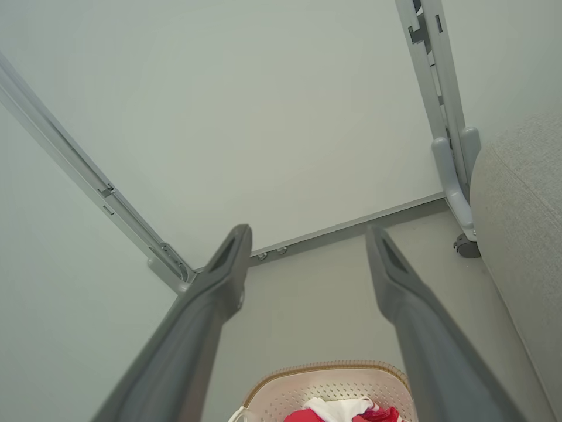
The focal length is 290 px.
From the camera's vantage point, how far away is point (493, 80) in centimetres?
59.7

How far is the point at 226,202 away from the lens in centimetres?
92.1

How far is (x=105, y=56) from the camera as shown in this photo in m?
0.733

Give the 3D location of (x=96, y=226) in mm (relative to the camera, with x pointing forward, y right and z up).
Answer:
(844, -528, -45)

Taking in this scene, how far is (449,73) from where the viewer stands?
2.002 feet

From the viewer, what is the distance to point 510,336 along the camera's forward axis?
48.2 cm

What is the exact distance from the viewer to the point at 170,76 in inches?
28.86

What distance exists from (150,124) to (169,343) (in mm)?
869

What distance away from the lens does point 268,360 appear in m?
0.723

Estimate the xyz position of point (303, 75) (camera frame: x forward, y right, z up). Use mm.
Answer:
(674, 53, 321)

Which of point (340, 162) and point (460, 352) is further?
point (340, 162)

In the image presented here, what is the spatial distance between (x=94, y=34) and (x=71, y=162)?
1.197ft

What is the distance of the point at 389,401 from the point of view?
1.465 feet

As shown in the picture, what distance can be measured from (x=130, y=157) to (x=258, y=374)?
71.7 centimetres

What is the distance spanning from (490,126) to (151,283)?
1.055 metres

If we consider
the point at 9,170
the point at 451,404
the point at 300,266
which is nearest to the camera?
the point at 451,404

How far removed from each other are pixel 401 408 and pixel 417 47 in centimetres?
69.1

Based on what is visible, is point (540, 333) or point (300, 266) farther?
point (300, 266)

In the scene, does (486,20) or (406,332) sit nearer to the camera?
(406,332)

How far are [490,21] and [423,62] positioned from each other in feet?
0.465

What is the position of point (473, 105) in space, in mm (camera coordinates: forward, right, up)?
(634, 447, 244)

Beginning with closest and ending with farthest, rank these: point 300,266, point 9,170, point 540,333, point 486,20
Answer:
point 540,333 → point 486,20 → point 9,170 → point 300,266

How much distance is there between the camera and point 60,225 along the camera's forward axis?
76.1 centimetres
